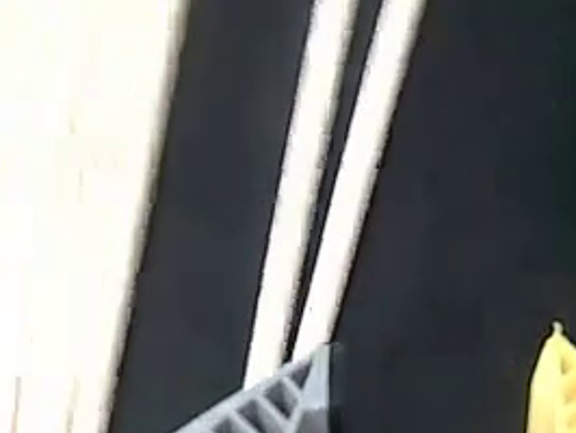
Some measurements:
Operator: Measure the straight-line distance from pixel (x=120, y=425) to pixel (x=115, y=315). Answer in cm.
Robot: 2.3
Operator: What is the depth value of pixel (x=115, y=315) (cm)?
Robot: 20.4
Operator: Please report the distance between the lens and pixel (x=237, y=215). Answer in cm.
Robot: 19.6
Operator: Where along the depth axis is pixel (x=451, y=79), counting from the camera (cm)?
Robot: 18.4
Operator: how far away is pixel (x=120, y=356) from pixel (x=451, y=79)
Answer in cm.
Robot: 8.7
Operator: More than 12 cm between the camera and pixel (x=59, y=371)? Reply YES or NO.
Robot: YES
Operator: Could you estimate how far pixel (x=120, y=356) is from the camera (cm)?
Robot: 20.5
